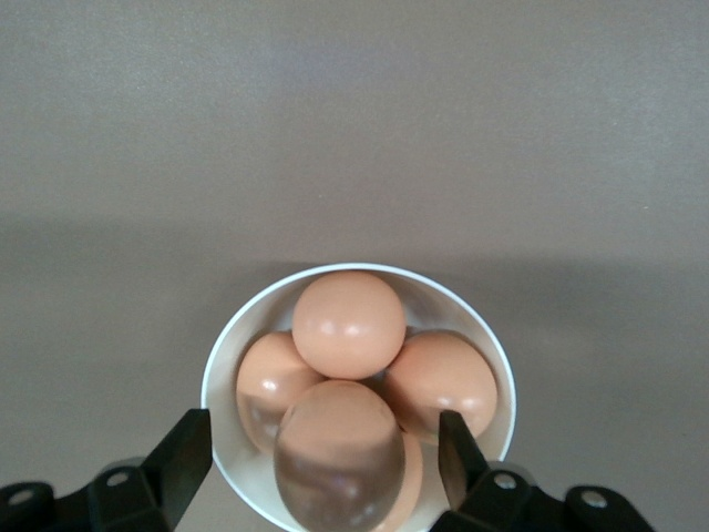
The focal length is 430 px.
Please report the distance between the lens and the bowl at <227, 367>. No need to be exact.
=> 17 centimetres.
Please report the distance between the lens and the spot at <435, 33>. No need to be exact.
=> 18 centimetres.
Please report the distance between the lens and the spot at <291, 28>. No need to be exact.
=> 18 centimetres.
Please report the distance between the lens and the spot at <54, 118>. No need to be exact.
=> 19 centimetres.
Please report the distance between the lens and the spot at <348, 403>. No need to be exact.
=> 15 centimetres.
Please report the distance between the lens and the spot at <43, 447>. No need to be exact.
=> 22 centimetres.
